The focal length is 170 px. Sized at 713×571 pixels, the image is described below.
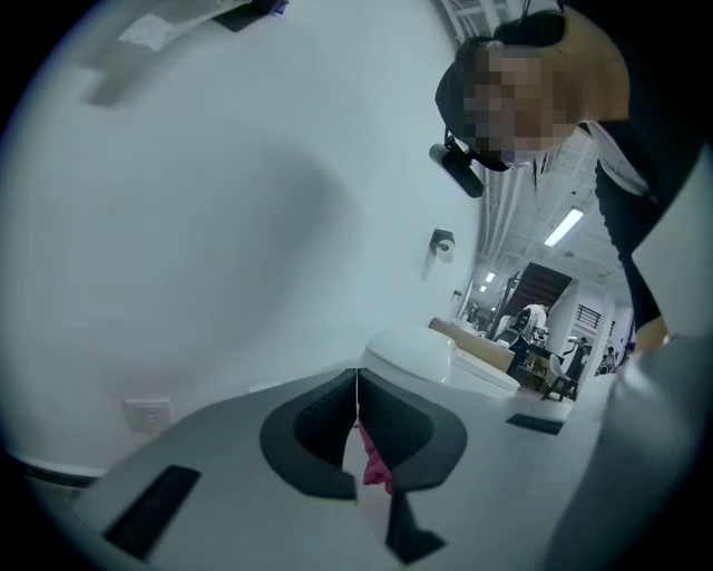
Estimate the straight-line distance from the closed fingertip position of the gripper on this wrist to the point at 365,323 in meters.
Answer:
0.482

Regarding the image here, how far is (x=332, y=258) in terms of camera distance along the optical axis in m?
0.371

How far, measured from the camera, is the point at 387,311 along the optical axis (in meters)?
0.684

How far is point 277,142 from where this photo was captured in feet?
0.654

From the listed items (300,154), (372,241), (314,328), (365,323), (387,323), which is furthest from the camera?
(387,323)

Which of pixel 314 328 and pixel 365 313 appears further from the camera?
pixel 365 313

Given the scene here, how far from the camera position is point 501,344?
4.157 ft

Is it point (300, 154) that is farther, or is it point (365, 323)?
point (365, 323)

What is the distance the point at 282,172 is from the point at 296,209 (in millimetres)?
66

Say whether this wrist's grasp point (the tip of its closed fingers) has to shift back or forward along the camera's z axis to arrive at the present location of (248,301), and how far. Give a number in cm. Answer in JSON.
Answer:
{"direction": "forward", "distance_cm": 15.3}

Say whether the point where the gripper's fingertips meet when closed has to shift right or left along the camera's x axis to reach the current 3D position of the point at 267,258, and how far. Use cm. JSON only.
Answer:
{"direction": "left", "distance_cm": 15.3}

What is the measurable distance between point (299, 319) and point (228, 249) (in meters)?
0.204

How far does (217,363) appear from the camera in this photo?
0.243m

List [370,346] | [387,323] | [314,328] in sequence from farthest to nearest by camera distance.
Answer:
[387,323] → [314,328] → [370,346]

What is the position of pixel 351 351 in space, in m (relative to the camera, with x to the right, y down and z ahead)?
(-0.009, 0.233, 0.578)

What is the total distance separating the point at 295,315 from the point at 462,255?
208.2cm

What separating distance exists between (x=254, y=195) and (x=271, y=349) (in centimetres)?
29.4

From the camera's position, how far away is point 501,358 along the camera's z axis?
1.073 metres

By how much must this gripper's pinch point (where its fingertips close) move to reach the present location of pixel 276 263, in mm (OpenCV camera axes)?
(-144, -94, 171)

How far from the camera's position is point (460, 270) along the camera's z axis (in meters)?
1.963

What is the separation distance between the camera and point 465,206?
122.0cm

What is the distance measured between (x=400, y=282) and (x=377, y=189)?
396 millimetres

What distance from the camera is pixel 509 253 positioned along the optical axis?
296.1 cm

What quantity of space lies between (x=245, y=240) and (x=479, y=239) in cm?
400.6

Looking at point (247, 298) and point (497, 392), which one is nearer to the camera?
point (247, 298)

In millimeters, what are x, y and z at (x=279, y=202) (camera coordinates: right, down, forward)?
(-121, -136, 244)

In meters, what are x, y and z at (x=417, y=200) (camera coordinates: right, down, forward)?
(0.237, -0.324, 0.569)
